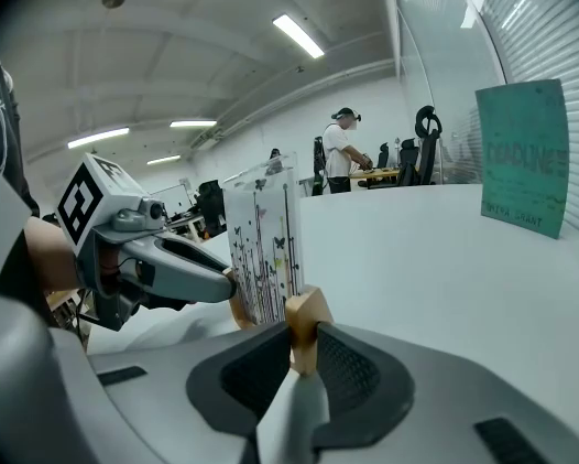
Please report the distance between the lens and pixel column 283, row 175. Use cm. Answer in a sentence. The distance between the lens and pixel column 283, row 175 is 11.2 cm.
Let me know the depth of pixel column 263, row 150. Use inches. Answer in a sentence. Relative to the camera, pixel column 263, row 150 sits at a depth of 188.7 in.
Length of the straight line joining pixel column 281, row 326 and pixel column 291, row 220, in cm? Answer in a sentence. Going straight from pixel column 281, row 326 to pixel column 291, row 220 covers 7.1 cm.
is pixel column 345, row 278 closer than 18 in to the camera yes
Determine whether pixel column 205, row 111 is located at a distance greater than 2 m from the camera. yes
